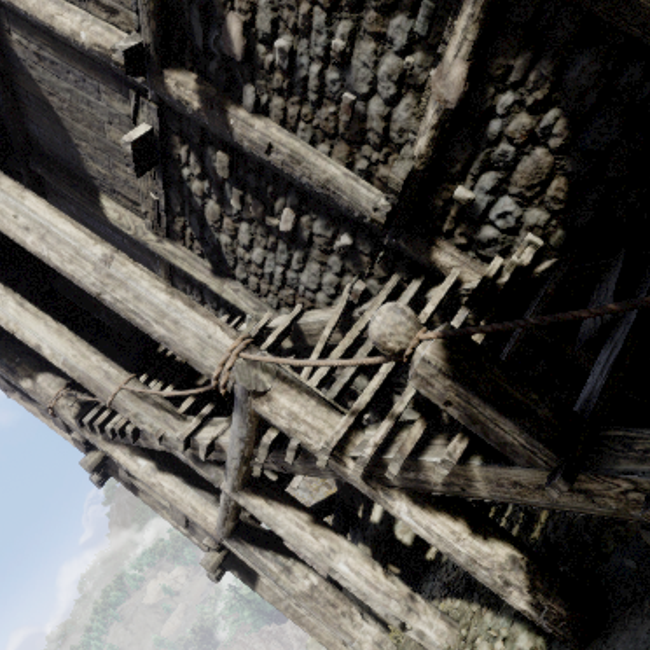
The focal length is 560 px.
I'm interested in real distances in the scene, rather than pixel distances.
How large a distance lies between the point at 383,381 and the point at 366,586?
2707 millimetres

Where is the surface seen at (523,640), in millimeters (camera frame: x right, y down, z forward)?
(1684, 2681, 4403)

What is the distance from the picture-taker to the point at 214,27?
528 centimetres

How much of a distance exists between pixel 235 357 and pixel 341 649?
25.3ft

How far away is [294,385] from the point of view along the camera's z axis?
4226 mm

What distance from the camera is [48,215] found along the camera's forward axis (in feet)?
15.8

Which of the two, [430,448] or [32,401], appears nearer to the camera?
[430,448]

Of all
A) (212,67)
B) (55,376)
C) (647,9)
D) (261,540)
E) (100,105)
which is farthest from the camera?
(55,376)

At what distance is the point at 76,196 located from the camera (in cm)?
827

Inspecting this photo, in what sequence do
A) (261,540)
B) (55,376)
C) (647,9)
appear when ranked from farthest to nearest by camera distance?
(55,376) > (261,540) > (647,9)

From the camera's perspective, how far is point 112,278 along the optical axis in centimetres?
453

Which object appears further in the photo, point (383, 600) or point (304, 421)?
point (383, 600)

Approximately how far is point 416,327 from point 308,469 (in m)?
2.13

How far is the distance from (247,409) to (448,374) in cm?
203

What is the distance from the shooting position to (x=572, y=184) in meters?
4.16

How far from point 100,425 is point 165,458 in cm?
117

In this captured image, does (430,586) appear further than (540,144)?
Yes

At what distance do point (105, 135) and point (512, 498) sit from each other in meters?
6.43

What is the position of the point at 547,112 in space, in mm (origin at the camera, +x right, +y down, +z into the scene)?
(1511, -1404, 3961)

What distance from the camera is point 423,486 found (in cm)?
366

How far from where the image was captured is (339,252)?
6113 millimetres

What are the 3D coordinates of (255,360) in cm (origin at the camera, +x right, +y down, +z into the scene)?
(-51, 29, 414)

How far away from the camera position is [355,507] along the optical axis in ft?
34.0
